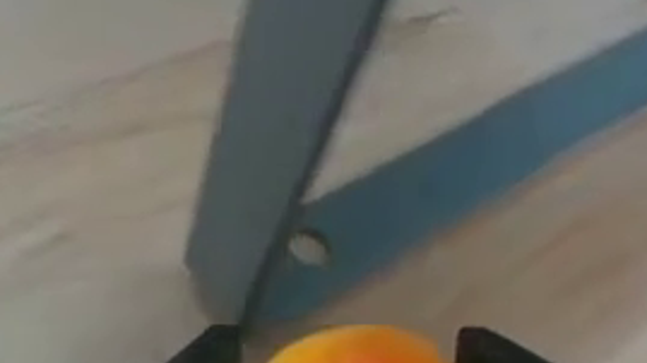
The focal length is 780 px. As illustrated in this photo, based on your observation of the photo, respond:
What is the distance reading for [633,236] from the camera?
143 millimetres

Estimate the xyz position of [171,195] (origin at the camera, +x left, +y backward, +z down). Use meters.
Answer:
(0.023, -0.118, 0.002)

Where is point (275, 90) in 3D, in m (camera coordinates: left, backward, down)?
(0.005, -0.083, -0.010)

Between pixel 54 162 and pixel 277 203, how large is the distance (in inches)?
1.75

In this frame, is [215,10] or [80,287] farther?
[215,10]

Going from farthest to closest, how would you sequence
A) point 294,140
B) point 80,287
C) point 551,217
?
point 551,217
point 80,287
point 294,140

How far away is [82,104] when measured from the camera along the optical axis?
0.12 m

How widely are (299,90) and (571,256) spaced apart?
75 mm

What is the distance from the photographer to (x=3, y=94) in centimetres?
12.0

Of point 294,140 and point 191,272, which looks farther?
point 191,272

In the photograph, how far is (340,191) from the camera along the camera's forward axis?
5.10 inches

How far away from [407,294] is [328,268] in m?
0.01

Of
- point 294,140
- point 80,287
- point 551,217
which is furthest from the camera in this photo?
point 551,217

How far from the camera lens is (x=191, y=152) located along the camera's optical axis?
124 millimetres

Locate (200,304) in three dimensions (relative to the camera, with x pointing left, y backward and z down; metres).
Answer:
(0.018, -0.110, 0.018)

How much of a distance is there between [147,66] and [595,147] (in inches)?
3.40

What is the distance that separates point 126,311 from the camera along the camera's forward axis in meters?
0.11

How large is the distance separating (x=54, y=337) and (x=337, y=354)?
39 millimetres

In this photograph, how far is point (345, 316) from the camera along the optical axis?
116mm

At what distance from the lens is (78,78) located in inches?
4.99

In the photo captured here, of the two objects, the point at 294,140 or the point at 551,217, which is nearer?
the point at 294,140

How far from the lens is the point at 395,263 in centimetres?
12.4
